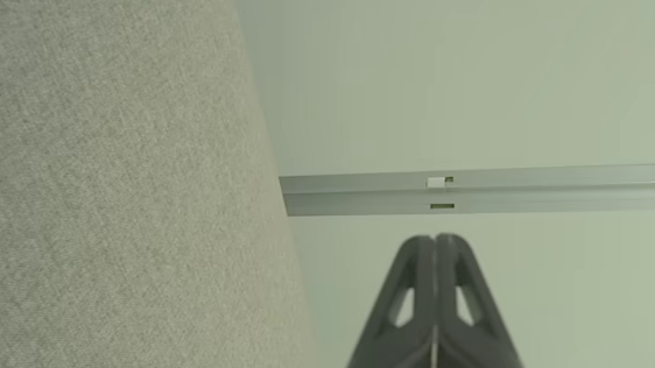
Quick one: depth of the surface at column 175, row 120?
31 cm
Where along the depth axis is the surface at column 99, row 269, counting from the camera?
24 cm
Between the surface at column 316, row 78 and the surface at column 192, row 233, what's closest to the camera?
the surface at column 192, row 233
Find the distance between the surface at column 192, row 233 and the surface at column 99, row 269.
8 cm
Tell me the distance from the viewpoint to the surface at column 262, row 326.
41 cm
200 cm — is the surface at column 399, row 16 closer than that to the camera? Write 1 for yes and 0 for no.
1
Depth estimate for the surface at column 547, row 153, please.
71 cm
